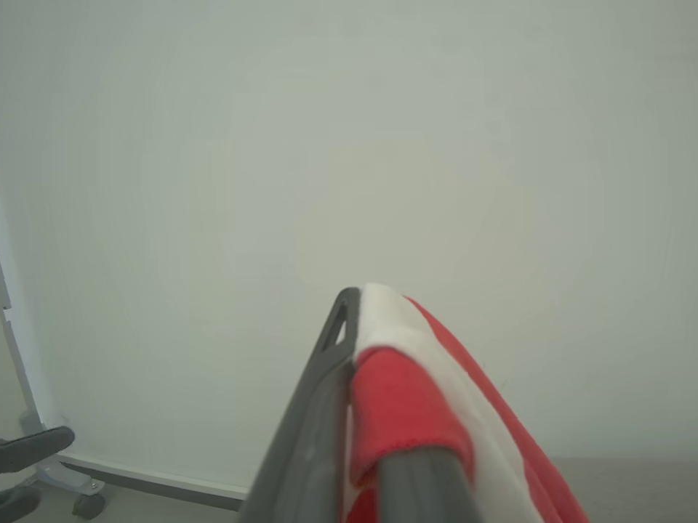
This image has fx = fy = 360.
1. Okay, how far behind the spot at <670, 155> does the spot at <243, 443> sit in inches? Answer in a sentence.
Behind the spot at <670, 155>, at a greater camera distance, sits the spot at <243, 443>, by 11.9 inches.
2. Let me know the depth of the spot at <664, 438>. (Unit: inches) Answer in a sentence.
The camera is separated from the spot at <664, 438> by 18.3 inches.
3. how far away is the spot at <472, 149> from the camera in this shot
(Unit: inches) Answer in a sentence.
The spot at <472, 149> sits 20.0 inches from the camera.
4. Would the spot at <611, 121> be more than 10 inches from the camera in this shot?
Yep.
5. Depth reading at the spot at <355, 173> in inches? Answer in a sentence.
The image puts the spot at <355, 173> at a depth of 22.4 inches.
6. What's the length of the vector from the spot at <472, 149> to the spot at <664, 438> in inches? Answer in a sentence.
The estimated distance from the spot at <664, 438> to the spot at <472, 149> is 20.5 inches.
